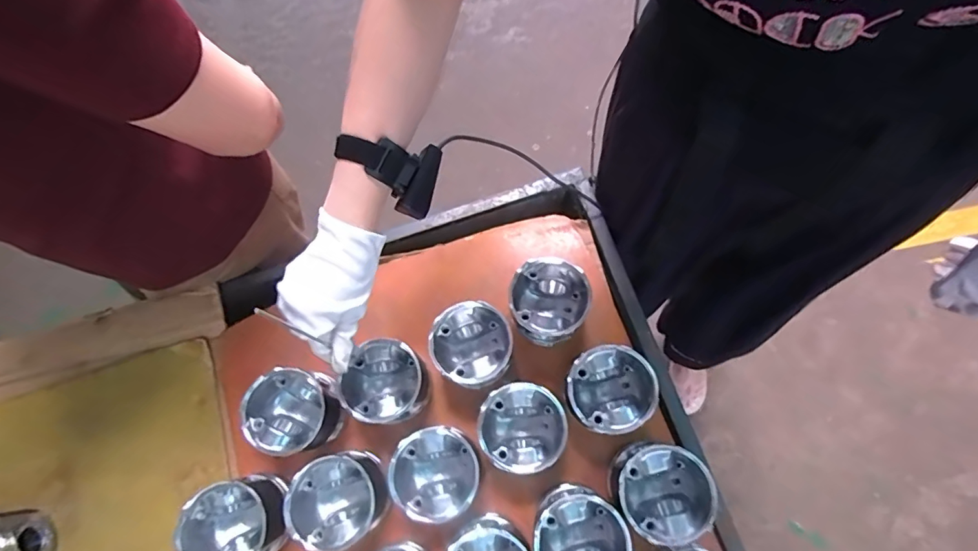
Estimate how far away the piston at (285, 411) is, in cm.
56.3
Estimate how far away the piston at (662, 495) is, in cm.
51.3
